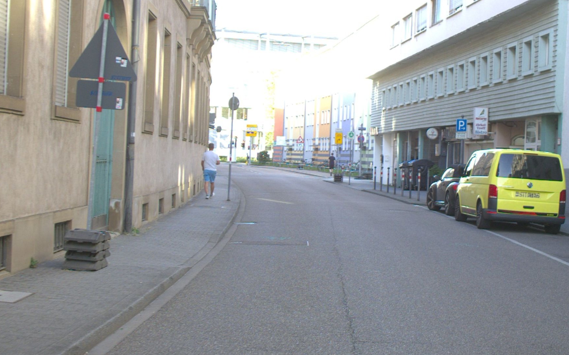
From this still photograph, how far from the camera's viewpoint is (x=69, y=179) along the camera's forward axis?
14500 mm

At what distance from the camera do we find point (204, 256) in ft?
54.4

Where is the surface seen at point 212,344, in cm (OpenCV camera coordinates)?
(-59, 136, 925)

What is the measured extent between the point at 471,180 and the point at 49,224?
17.2 metres

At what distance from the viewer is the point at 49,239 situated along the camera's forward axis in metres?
13.5

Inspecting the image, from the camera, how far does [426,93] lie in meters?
54.9

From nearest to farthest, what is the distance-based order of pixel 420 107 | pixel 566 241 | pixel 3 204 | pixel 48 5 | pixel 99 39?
pixel 3 204 → pixel 48 5 → pixel 99 39 → pixel 566 241 → pixel 420 107

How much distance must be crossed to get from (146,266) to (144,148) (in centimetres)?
564

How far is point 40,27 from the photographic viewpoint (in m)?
12.8

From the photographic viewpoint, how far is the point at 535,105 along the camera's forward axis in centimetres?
3613

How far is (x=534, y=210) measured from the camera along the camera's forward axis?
83.4 ft

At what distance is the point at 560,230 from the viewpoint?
26.2 m

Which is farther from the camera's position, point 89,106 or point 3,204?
point 89,106

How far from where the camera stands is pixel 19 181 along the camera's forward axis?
12.2 m

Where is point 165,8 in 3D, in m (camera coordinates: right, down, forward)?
(-2.26, -3.22, 21.37)

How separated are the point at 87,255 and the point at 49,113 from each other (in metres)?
1.74

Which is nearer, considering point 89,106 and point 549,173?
point 89,106

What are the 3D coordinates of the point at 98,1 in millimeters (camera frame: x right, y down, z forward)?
(-2602, -2454, 15650)

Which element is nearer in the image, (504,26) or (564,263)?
(564,263)

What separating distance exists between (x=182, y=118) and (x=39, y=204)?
41.8 ft

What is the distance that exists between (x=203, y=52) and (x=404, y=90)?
3052cm

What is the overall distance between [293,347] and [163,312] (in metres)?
2.31

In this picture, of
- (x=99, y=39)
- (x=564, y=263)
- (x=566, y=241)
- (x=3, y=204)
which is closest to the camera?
(x=3, y=204)
